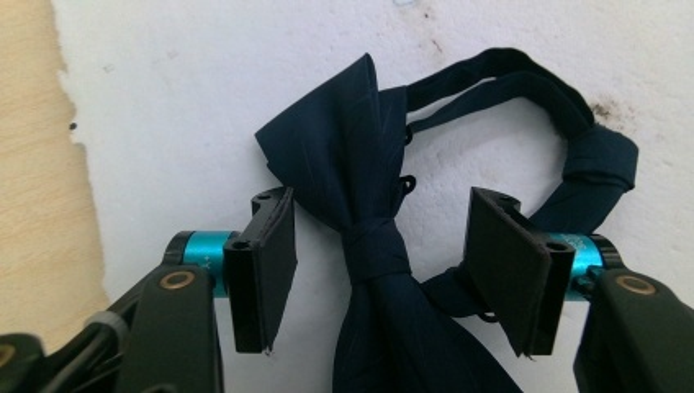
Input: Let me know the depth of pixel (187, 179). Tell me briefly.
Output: It's 13.2 cm away.
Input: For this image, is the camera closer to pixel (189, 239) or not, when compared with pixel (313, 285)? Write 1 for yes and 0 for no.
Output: 1
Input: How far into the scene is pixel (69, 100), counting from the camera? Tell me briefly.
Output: Maybe 14.5 cm.
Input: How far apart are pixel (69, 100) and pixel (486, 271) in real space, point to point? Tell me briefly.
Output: It comes to 17.0 cm.
